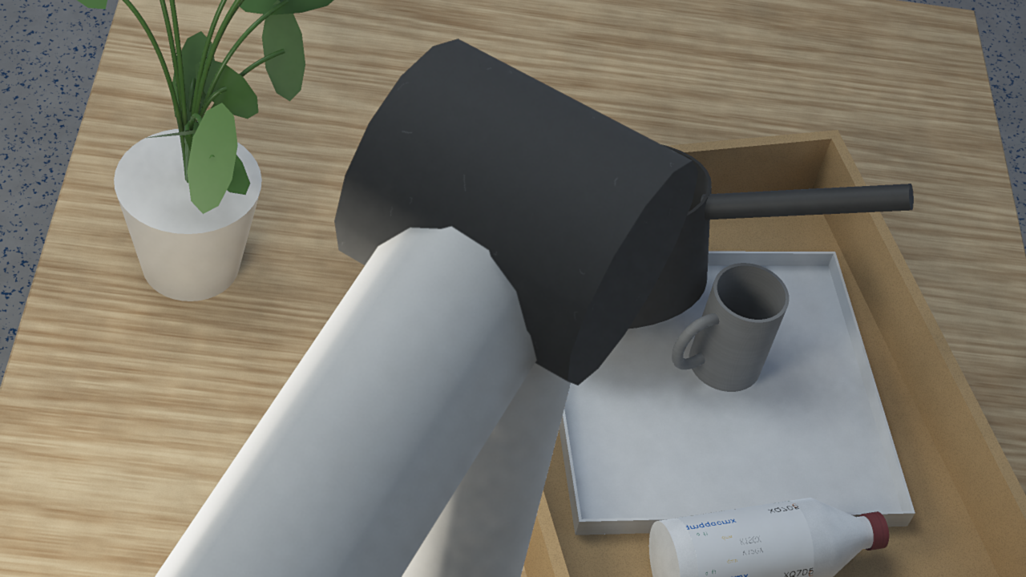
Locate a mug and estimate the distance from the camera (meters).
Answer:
[730, 336], 1.390 meters

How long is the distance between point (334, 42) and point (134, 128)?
0.766 feet

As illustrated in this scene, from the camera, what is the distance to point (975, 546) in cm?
137.6

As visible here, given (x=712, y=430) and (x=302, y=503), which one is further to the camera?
(x=712, y=430)

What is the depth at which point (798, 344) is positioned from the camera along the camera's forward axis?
58.65 inches

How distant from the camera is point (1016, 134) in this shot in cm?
274.4

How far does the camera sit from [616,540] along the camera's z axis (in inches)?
52.54

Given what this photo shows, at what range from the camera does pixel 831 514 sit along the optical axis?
1299 millimetres

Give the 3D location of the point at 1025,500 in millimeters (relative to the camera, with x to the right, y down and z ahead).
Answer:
(413, 171, 1324)

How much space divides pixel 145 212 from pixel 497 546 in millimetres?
643

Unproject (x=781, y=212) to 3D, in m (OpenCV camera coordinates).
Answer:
(0.221, -0.062, 1.350)

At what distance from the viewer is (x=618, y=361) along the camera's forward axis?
145.0cm

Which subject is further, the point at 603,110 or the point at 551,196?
the point at 603,110

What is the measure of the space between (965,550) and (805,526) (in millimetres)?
176

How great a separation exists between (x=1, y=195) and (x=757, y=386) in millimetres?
1344

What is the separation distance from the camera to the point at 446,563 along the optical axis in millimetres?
819

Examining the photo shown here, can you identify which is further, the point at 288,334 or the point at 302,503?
the point at 288,334

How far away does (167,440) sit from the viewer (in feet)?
4.408

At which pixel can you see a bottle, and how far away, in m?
[765,541], 1.273 m
